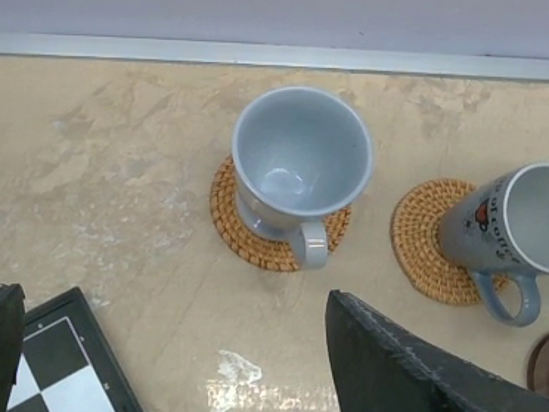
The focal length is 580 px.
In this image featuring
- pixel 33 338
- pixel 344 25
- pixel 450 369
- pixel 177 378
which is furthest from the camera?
pixel 344 25

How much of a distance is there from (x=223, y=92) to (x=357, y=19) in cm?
13.3

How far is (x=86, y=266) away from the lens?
40.5 centimetres

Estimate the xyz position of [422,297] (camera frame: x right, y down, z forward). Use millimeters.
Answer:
(108, 68, 442)

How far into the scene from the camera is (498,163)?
1.620ft

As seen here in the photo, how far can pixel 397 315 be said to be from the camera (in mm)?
434

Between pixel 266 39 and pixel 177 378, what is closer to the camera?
pixel 177 378

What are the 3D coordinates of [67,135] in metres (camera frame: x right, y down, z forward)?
(-0.164, -0.056, 0.438)

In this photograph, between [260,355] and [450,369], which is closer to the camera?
[450,369]

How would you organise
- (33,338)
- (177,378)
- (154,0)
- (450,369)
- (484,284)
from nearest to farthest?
(450,369)
(33,338)
(177,378)
(484,284)
(154,0)

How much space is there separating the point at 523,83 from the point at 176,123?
30.8cm

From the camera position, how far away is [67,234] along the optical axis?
411 millimetres

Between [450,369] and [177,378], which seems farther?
[177,378]

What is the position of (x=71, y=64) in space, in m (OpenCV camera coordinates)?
(-0.168, -0.118, 0.461)

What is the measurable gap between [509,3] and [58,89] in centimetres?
37.6

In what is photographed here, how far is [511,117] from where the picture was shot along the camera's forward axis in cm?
51.2

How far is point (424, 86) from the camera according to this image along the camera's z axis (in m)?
0.509

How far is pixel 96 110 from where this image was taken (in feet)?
1.477

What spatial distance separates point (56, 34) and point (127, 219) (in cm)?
18.9

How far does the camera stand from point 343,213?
44.9 cm

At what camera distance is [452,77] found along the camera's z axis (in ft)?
1.734

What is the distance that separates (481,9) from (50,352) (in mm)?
431
